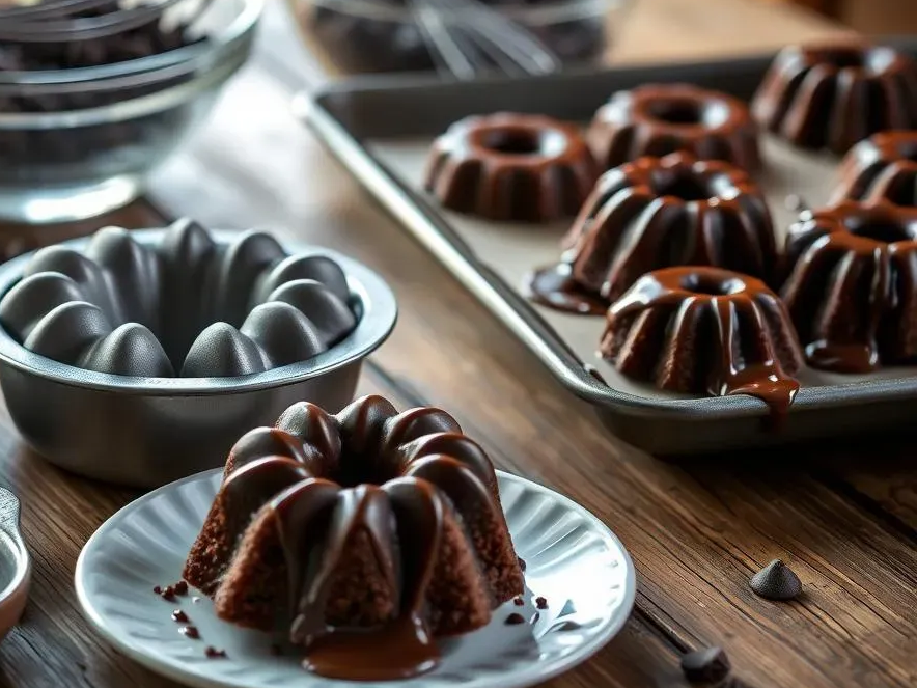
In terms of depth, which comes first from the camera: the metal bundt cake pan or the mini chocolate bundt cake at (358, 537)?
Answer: mini chocolate bundt cake
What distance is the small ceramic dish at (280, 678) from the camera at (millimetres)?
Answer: 784
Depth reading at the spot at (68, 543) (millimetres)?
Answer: 885
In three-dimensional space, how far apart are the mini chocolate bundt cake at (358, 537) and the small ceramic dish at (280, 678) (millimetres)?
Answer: 47
